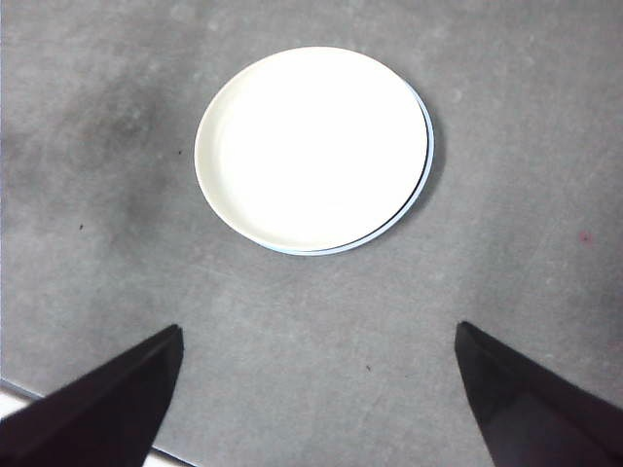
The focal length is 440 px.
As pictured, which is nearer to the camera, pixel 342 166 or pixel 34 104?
pixel 342 166

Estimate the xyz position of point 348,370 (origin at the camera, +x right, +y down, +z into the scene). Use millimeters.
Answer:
(22, 107, 339)

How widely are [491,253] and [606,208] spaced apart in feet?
0.31

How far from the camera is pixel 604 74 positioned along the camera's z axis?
38.8 cm

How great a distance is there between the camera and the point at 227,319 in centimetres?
37.4

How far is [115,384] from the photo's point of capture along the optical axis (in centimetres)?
8.9

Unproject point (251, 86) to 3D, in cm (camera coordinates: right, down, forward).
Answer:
(-6.8, -14.8, 44.5)

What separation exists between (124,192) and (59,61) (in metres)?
0.23

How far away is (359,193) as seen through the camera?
0.39 m

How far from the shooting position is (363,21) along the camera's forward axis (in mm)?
469

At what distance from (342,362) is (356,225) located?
113 millimetres

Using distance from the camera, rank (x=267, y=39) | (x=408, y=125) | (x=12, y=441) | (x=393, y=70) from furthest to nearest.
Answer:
(x=267, y=39) → (x=393, y=70) → (x=408, y=125) → (x=12, y=441)

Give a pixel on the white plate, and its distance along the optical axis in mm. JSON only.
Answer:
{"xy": [311, 146], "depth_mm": 417}

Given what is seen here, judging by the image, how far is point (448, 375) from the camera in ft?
1.06

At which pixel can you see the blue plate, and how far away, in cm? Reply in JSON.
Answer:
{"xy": [427, 165], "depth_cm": 36.4}

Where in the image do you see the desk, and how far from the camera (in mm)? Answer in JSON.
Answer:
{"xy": [321, 322], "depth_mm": 357}

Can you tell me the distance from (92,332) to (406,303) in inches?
10.94

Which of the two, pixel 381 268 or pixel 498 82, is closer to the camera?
pixel 381 268

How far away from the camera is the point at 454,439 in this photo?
307 millimetres

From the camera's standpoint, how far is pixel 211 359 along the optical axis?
1.194ft
